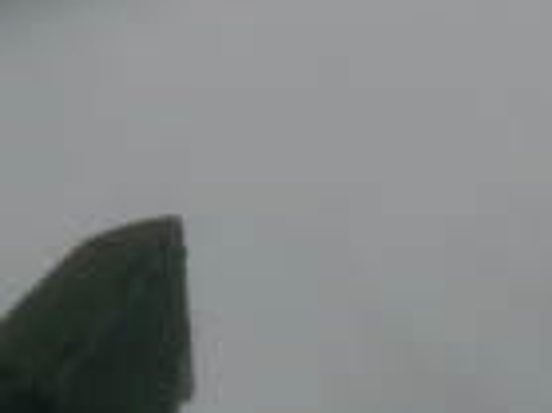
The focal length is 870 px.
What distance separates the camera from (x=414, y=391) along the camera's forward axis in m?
0.213

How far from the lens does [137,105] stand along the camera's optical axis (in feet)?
1.010

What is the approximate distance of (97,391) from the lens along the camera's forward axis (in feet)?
0.247

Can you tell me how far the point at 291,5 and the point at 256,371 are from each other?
170 millimetres

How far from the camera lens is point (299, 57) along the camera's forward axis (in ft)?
1.046

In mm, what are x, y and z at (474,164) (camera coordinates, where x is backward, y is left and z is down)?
(-270, -64, -13)

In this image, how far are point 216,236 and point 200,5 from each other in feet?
0.410

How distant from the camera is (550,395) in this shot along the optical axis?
0.208 metres

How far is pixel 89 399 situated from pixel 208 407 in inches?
5.88

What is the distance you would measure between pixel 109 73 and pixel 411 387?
0.171 m

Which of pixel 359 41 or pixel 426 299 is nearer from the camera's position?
pixel 426 299

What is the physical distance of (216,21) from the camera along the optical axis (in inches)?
13.39

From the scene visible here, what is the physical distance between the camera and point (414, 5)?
0.336 m

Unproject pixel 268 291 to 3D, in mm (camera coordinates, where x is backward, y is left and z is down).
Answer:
(-242, 1, 24)

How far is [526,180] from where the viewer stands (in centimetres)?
26.1

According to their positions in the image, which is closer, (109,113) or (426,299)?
(426,299)

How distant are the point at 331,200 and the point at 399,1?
11.3 cm

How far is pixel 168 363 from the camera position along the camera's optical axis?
0.092 metres

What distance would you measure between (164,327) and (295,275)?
155mm

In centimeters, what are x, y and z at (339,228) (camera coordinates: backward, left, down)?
(-25.6, -2.0, 0.7)
